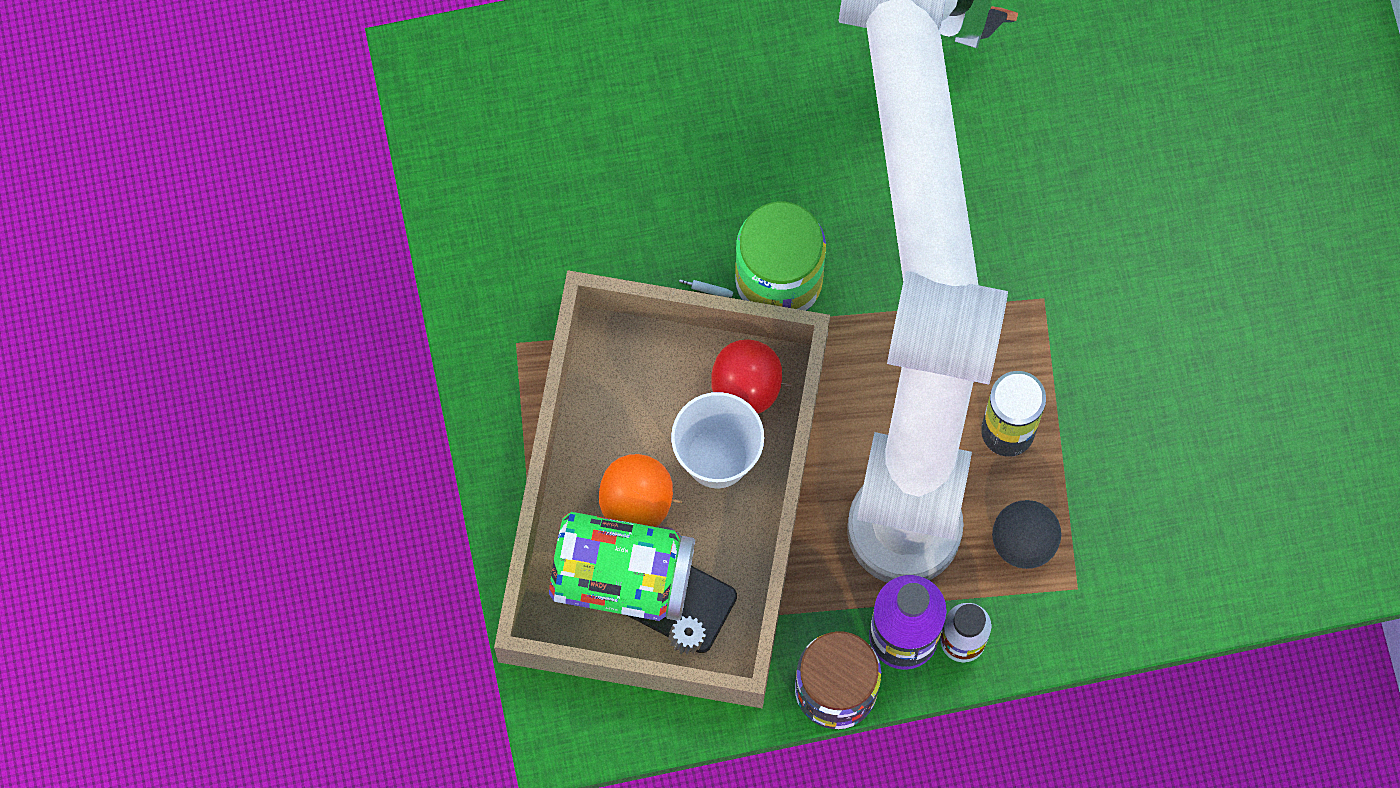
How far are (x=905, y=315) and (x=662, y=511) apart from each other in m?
0.437

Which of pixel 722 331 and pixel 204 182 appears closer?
pixel 722 331

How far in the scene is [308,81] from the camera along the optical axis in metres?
4.735

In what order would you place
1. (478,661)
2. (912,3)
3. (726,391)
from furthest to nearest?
(478,661) → (726,391) → (912,3)

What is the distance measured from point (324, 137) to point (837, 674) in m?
1.356

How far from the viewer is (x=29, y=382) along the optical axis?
15.213 feet

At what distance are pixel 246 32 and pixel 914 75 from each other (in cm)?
148.8

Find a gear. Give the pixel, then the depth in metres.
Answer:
[687,635], 3.737 metres

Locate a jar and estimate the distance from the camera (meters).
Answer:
(621, 567), 3.638 meters

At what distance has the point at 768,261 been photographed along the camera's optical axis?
146.22 inches

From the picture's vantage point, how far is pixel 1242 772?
4.514 m

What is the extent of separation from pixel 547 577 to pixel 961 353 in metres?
0.576

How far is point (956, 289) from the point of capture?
3.398m

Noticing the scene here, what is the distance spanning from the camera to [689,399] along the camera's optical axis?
3.811 metres

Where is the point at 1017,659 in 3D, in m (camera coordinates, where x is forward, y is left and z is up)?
(3.747, -0.308, -0.257)

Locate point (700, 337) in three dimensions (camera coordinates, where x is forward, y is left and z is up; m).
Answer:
(3.828, -0.001, 0.056)

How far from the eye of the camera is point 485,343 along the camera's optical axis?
12.564 ft

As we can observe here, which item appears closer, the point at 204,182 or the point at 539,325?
the point at 539,325

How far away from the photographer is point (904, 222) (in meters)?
3.440
